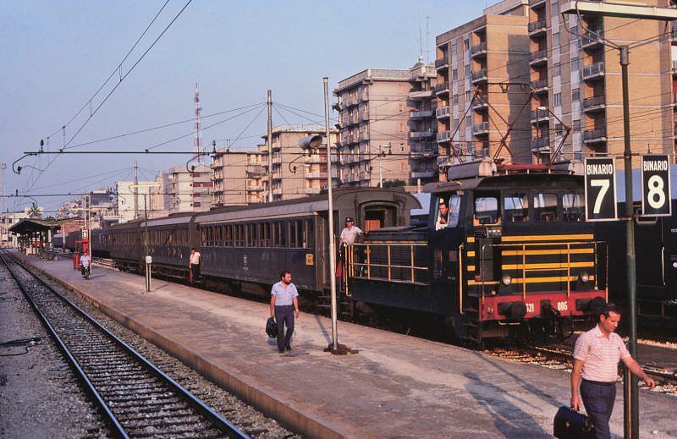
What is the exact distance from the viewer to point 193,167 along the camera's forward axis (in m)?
42.6

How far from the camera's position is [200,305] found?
27406 mm

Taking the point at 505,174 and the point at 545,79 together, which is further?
the point at 545,79

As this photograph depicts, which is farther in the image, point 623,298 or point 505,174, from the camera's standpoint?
point 623,298

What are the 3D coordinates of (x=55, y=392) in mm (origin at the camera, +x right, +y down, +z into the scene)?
(-4987, 3057, 14039)

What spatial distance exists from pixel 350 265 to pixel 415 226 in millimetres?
3392

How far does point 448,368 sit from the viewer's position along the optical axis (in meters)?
13.7

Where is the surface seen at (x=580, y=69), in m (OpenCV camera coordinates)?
(17.74, -10.96, 58.31)

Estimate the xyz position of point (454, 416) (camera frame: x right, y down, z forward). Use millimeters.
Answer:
(1488, 2521, 10188)

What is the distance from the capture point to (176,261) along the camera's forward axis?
136 ft

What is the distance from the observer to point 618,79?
55906 mm

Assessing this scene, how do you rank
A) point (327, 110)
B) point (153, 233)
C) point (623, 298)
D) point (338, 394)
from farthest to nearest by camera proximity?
point (153, 233) → point (623, 298) → point (327, 110) → point (338, 394)

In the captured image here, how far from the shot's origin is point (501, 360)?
14438 mm

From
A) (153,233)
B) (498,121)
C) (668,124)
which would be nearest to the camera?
(153,233)

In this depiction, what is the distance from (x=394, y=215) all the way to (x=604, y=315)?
15.5 meters

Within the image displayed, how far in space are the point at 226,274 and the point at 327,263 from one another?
1092cm

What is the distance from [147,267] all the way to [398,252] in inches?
746

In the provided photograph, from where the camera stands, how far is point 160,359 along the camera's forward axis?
17.7 meters

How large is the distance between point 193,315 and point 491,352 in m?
11.2

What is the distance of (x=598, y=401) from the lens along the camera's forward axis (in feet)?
24.6

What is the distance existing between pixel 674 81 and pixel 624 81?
5440cm

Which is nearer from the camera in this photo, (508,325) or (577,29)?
(508,325)

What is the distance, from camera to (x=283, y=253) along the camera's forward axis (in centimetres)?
2544
